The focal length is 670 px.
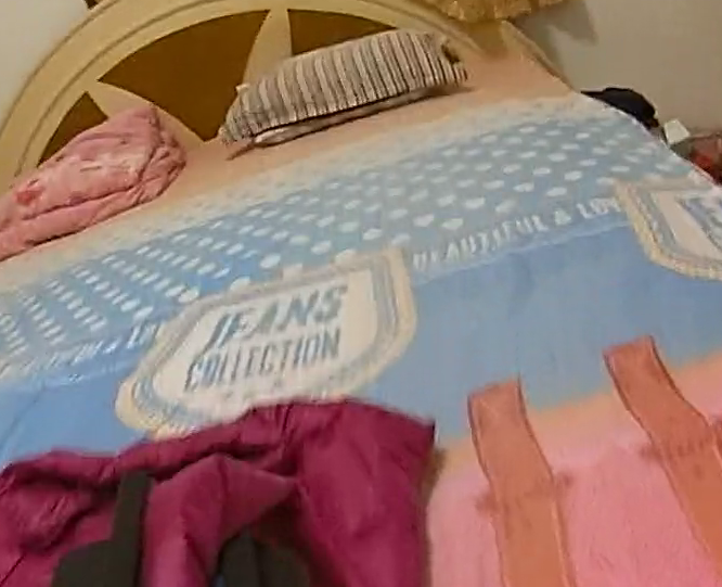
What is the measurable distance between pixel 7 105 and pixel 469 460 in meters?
1.959

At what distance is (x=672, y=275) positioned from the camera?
58.1cm

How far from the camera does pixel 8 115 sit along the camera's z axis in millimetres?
1859

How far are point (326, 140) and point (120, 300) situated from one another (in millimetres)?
688

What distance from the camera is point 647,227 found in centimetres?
67.8

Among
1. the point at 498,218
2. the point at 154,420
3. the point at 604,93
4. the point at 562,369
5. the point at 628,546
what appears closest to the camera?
the point at 628,546

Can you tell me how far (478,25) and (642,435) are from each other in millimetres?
1558

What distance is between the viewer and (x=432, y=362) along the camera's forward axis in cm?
57.8

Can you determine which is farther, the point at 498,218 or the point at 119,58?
the point at 119,58

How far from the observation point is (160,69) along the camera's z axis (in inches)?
71.14

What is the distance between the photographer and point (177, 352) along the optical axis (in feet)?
2.427

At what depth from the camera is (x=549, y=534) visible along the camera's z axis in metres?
0.372

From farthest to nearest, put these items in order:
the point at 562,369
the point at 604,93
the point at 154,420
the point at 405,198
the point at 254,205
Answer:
the point at 604,93, the point at 254,205, the point at 405,198, the point at 154,420, the point at 562,369

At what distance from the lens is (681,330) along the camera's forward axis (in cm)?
51.0

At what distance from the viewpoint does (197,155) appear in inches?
71.21

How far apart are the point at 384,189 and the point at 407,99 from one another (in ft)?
1.912

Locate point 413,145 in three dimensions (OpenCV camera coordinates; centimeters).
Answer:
(10.5, -26.9, 121.7)

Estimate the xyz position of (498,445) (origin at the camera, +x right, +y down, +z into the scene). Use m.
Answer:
(0.101, 0.105, 0.462)

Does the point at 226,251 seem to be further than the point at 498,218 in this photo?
Yes

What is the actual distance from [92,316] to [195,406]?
0.402 metres

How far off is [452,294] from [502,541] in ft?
1.085

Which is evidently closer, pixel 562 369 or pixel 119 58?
pixel 562 369

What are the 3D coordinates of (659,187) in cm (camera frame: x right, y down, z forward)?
(37.6, -12.9, 75.8)
